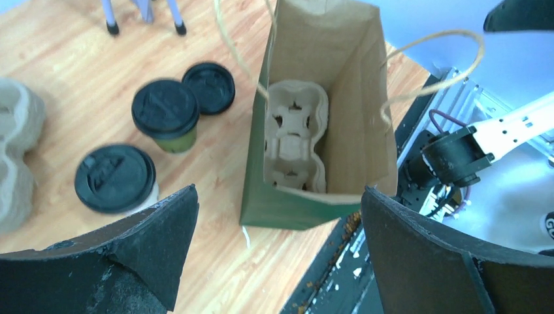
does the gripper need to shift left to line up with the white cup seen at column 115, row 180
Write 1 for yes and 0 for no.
1
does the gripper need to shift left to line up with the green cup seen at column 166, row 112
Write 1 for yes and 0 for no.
1
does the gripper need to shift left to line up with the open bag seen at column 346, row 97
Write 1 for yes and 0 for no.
0
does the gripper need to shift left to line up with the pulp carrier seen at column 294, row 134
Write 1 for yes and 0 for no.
0
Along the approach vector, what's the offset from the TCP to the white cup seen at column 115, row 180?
approx. 111 millimetres
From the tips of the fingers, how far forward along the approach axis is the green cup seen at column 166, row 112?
approx. 204 millimetres
